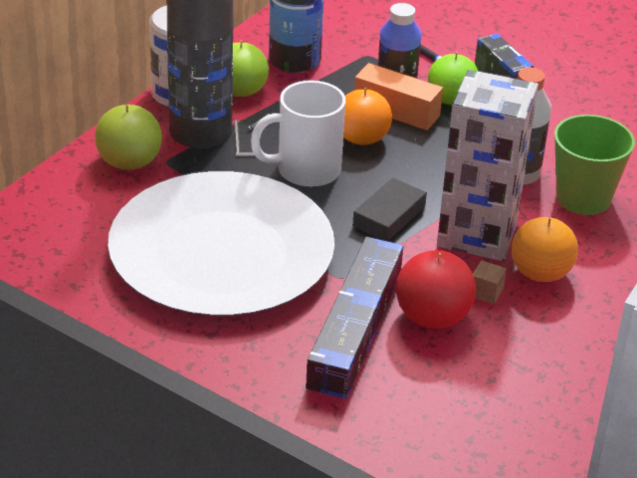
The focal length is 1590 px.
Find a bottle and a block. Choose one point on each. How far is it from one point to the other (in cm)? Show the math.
Bottle: at (400, 42), depth: about 195.0 cm
Block: at (403, 95), depth: about 192.7 cm
Gap in the image plane: about 6.7 cm
Depth gap = 195.0 - 192.7 = 2.3 cm
Total distance = sqrt(gap in the image plane^2 + depth gap^2) = sqrt(6.7^2 + 2.3^2) = 7.1 cm
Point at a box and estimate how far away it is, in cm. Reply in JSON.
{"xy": [389, 209], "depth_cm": 177.8}
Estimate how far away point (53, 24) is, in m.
2.093
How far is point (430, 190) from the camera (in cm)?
184.5
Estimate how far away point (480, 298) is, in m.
1.698
